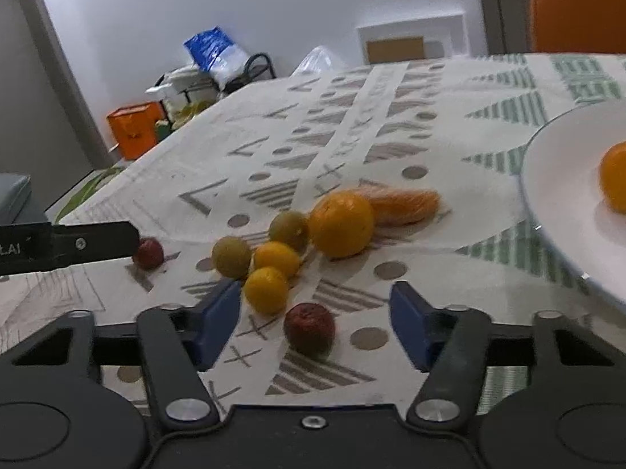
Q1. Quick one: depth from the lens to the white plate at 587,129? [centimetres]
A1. Roughly 23.6cm.

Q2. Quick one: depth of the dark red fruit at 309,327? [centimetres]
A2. Roughly 19.3cm.

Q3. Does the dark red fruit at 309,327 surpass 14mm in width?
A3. Yep

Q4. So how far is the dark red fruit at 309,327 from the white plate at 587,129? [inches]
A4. About 8.4in apart.

